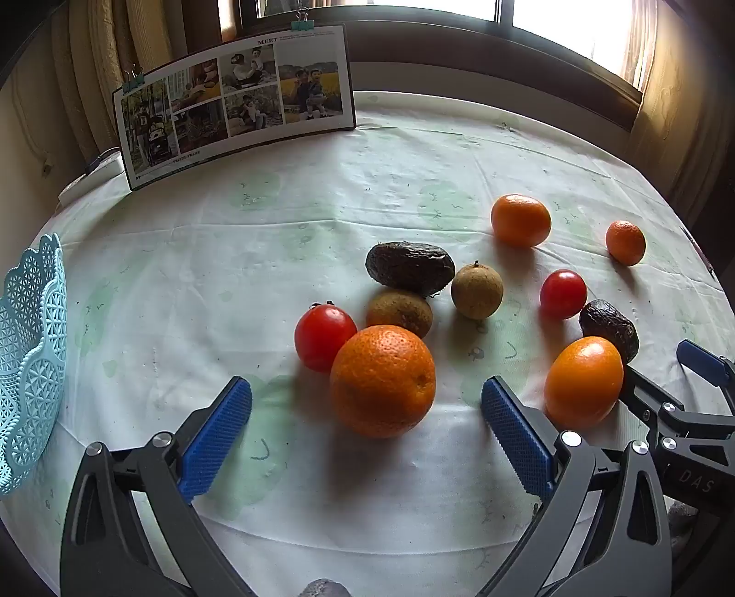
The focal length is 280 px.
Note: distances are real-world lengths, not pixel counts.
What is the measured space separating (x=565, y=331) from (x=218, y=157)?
1.184 feet

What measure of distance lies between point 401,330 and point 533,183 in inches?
9.18

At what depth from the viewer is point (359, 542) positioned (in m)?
0.077

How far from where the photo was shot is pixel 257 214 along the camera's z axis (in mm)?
188

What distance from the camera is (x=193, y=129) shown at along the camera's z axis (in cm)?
23.4

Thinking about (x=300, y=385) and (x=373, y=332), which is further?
(x=300, y=385)

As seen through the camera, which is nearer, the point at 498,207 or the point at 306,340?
the point at 306,340

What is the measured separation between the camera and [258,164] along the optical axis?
240 millimetres

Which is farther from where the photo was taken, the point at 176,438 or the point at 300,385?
the point at 300,385

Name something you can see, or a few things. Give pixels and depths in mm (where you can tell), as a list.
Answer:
- large orange (381, 380): 82 mm
- basket (31, 362)

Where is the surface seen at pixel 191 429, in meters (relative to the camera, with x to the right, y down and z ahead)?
(-0.055, 0.040, 0.071)

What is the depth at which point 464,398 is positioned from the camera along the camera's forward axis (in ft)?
0.365

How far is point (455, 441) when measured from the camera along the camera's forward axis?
100 mm

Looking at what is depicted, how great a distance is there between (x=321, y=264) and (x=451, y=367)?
3.48 inches

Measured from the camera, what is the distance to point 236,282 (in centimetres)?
15.0

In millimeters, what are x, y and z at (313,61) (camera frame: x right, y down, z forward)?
(-57, -270, 228)

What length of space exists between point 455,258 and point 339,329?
0.294 feet

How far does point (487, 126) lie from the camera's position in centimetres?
31.7
